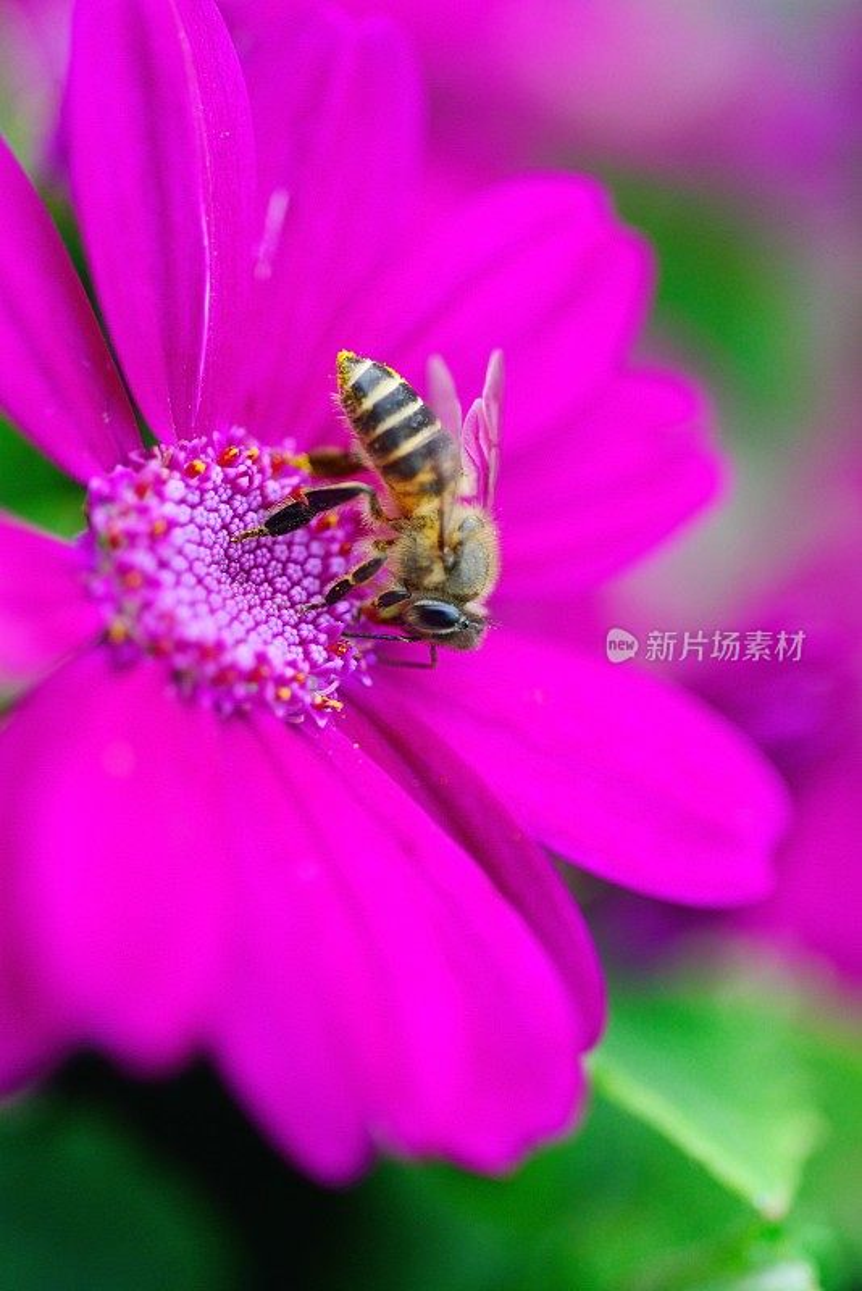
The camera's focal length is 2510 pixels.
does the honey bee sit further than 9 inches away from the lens no
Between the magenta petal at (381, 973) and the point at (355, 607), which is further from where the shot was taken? the point at (355, 607)
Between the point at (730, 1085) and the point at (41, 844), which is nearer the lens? the point at (41, 844)
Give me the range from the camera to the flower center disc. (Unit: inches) 3.8 inches
